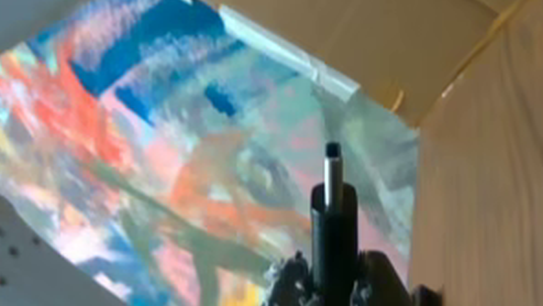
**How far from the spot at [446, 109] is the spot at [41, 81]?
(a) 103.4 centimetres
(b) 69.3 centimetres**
(b) 69.3 centimetres

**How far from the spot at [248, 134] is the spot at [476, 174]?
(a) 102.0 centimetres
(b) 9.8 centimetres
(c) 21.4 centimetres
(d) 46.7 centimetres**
(d) 46.7 centimetres

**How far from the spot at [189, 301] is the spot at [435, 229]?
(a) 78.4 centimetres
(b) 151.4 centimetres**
(a) 78.4 centimetres

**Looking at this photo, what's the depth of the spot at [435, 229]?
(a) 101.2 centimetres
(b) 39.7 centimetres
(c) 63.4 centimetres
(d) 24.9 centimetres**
(c) 63.4 centimetres

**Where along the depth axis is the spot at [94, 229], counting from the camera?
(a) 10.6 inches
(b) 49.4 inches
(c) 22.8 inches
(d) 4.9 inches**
(b) 49.4 inches

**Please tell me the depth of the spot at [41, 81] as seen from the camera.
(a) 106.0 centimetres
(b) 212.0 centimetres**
(a) 106.0 centimetres

